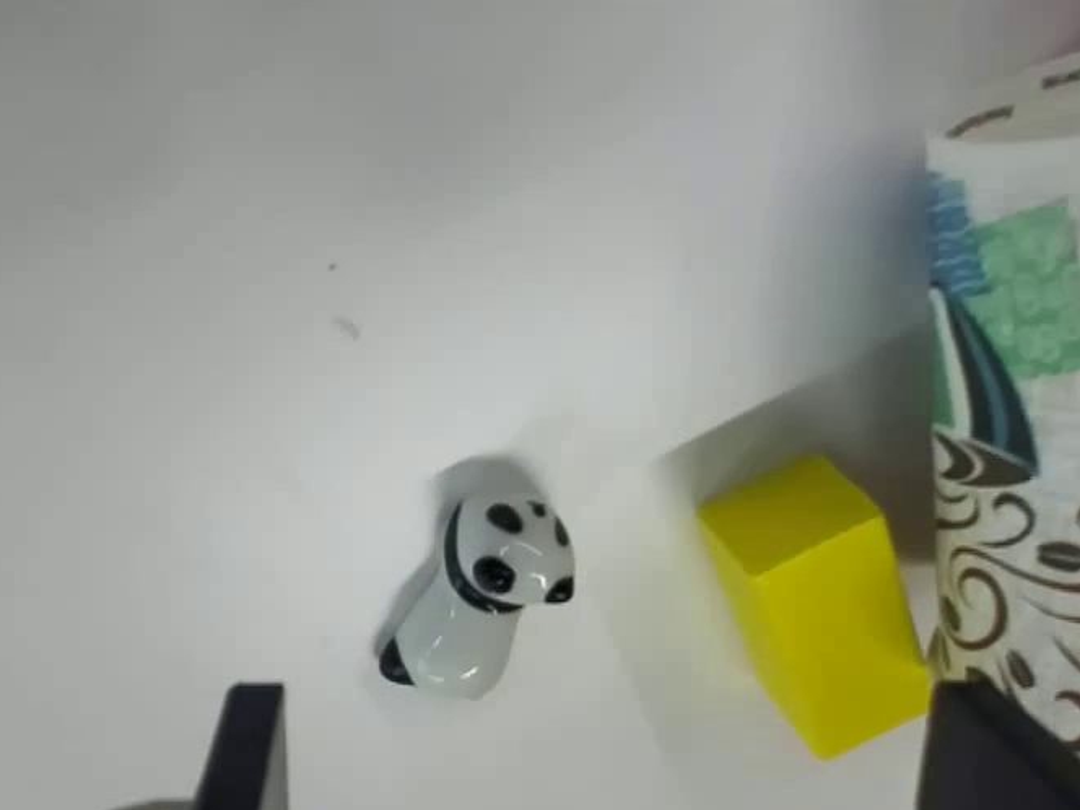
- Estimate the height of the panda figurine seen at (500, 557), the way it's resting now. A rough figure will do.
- It's 0.02 m tall.
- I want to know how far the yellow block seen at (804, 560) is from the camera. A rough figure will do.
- That's 0.24 m.
